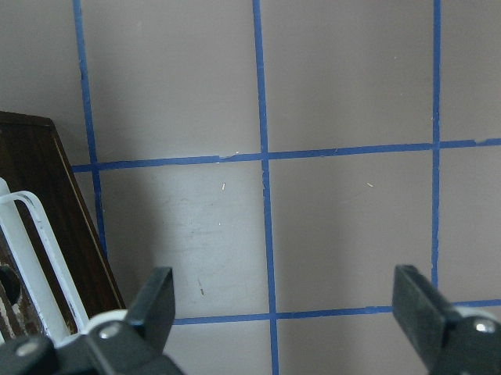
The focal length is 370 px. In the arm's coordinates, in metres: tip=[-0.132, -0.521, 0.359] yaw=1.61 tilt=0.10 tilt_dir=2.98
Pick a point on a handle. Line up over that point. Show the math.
Handle: at (55, 254)
Where the gripper would land: (265, 186)
Error right in the picture ≈ -0.208 m
Error up in the picture ≈ -0.046 m
Picture right, in the arm's axes = (cos(yaw), sin(yaw)) = (cos(1.61), sin(1.61)) = (-0.039, 0.999)
Picture up, in the arm's axes = (-sin(yaw), cos(yaw)) = (-0.999, -0.039)
Move = error right * picture right + error up * picture up = -0.208 * (-0.039, 0.999) + (-0.046) * (-0.999, -0.039) = (0.054, -0.206) m
Target = tip + move = (-0.132, -0.521) + (0.054, -0.206) = (-0.078, -0.727) m
Distance to move = sqrt(0.054^2 + (-0.206)^2) = 0.213 m
Lined up before moving (within 0.02 m)? 0.213 >= 0.02, so no
